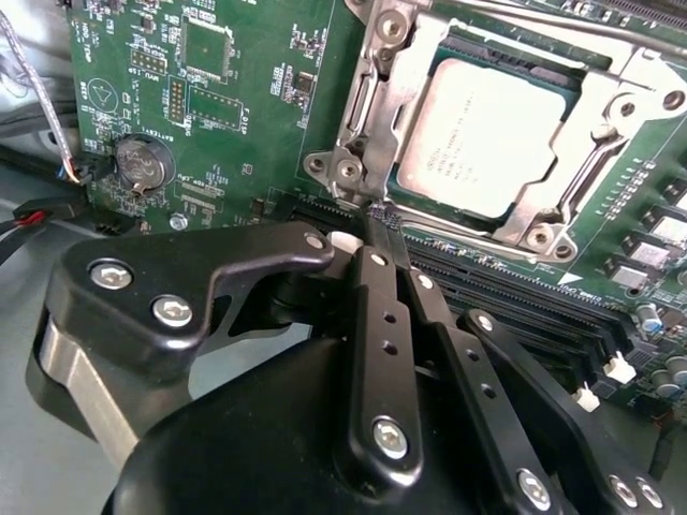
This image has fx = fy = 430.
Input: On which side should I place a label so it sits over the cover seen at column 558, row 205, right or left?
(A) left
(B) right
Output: B
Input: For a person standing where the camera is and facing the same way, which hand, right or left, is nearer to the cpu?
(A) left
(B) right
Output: B
